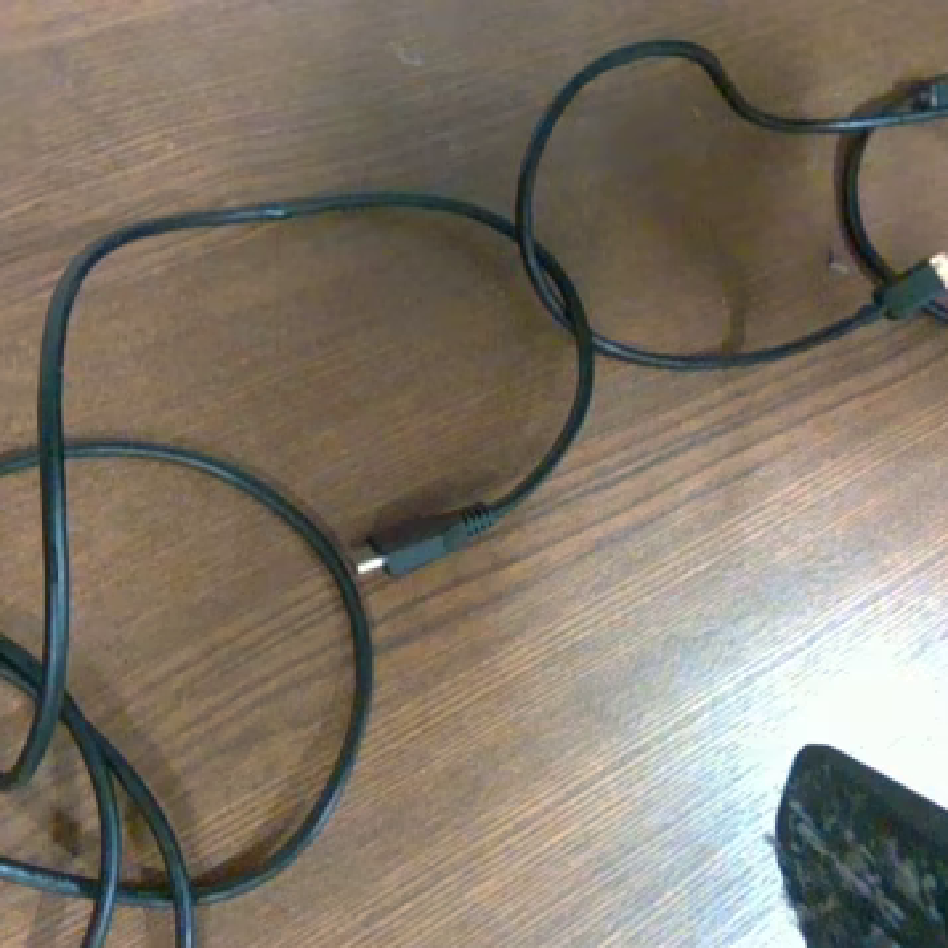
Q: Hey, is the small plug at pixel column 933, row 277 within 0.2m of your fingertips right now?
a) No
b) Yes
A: a) No
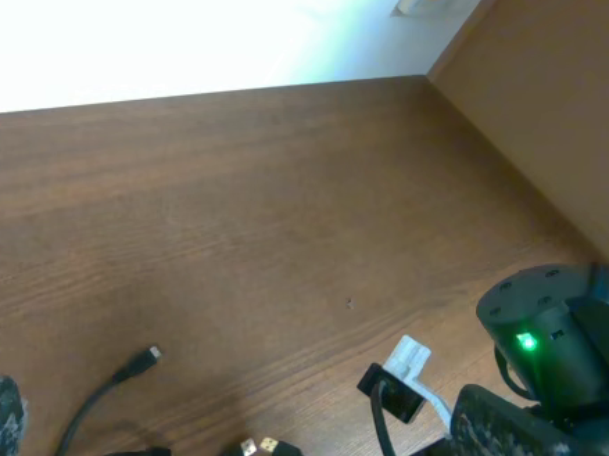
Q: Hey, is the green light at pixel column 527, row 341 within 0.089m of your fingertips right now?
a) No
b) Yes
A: a) No
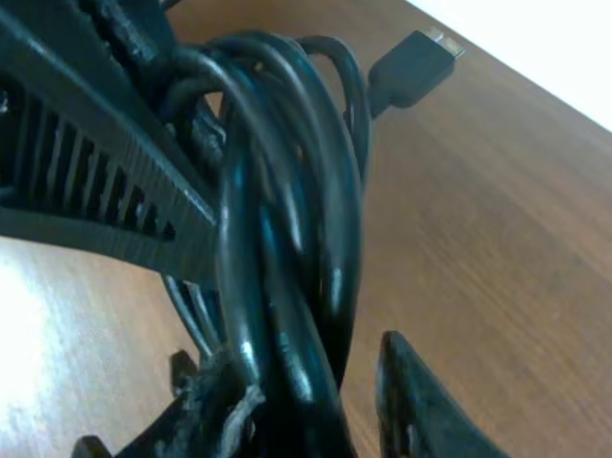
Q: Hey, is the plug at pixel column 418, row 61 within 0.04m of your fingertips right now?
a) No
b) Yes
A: a) No
